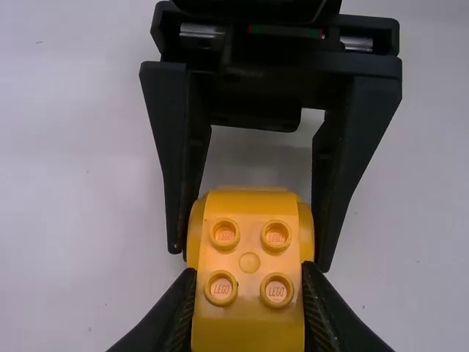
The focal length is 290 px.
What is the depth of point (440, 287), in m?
0.139
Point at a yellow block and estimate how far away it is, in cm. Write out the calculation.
Position in the image: (251, 236)
Opposite edges: (197, 269), (300, 269)
Size in pixels = 300 - 197 = 103 px
True size ≈ 3.2 cm
Distance from the camera = focal length * true size / size in pixels = 290 * 3.2 / 103 = 9.0 cm
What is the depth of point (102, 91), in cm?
21.3
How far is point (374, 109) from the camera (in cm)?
10.7
